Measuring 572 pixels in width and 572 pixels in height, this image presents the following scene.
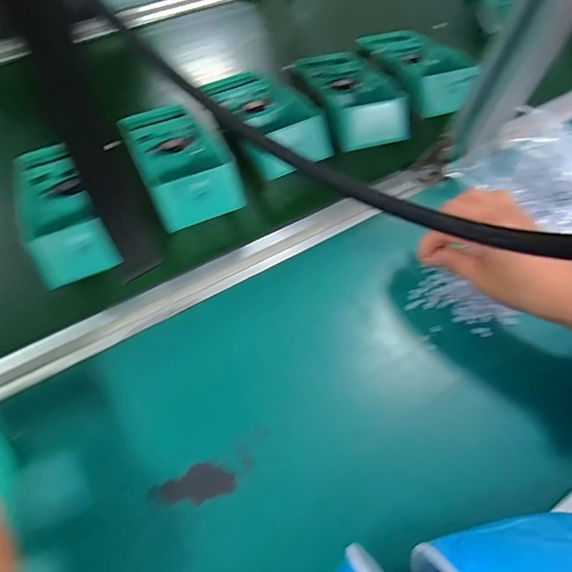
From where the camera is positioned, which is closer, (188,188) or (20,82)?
(188,188)

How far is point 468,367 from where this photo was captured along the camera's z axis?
37.9 cm

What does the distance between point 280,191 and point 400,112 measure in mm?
168

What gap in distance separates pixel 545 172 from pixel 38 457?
1.768 ft

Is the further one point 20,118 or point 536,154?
point 20,118

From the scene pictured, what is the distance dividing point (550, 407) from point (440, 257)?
164 mm

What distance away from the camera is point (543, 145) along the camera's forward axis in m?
0.430

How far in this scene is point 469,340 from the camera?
15.09 inches

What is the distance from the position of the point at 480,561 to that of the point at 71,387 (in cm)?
31.7

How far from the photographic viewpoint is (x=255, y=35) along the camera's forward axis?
2.288 feet

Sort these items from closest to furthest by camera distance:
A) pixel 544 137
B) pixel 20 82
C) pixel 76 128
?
pixel 544 137
pixel 20 82
pixel 76 128

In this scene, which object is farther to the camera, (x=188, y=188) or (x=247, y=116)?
(x=247, y=116)

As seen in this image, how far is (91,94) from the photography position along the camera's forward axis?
2.280ft

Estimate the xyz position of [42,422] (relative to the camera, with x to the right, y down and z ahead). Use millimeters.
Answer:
(-193, 108, 323)

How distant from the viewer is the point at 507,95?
40.6cm

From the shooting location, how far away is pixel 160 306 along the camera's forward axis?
392 mm

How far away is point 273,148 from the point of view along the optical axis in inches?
18.29

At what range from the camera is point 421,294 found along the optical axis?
0.400 meters

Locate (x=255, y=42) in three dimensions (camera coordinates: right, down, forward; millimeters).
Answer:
(-53, -421, 706)

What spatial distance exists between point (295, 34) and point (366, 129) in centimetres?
37.3

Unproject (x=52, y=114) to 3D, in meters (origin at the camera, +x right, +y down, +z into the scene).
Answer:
(-0.400, -0.294, 0.698)

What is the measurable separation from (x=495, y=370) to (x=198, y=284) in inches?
11.49

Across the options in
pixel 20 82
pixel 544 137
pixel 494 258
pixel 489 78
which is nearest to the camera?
pixel 494 258
